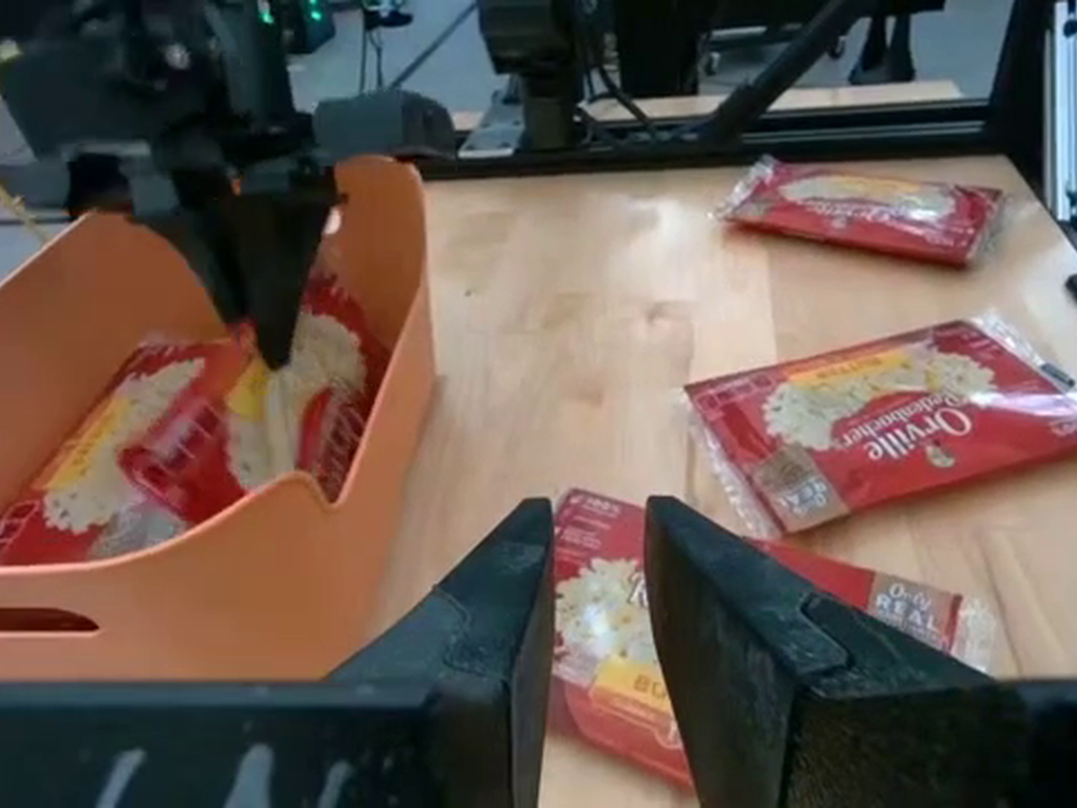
Measured end to end, the popcorn bag @ 844,429 is approximately 17.8 cm.
